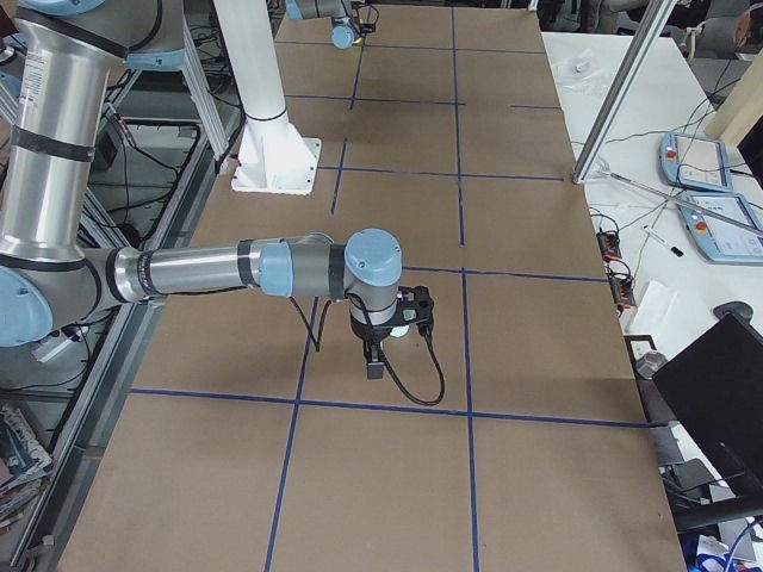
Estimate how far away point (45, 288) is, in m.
0.58
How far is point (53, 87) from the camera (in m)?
0.53
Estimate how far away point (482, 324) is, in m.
1.14
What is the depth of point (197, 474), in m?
0.93
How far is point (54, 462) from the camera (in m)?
1.61
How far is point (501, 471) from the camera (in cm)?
93.7
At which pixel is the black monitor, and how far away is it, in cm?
(717, 385), 82.2 cm
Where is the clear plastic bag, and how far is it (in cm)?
(578, 73), 196.0 cm
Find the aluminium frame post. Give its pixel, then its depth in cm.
(655, 20), 101.6 cm
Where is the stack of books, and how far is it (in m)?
(24, 461), 1.522 m
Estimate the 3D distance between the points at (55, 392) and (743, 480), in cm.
222.4
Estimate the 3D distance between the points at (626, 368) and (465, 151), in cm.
86.2
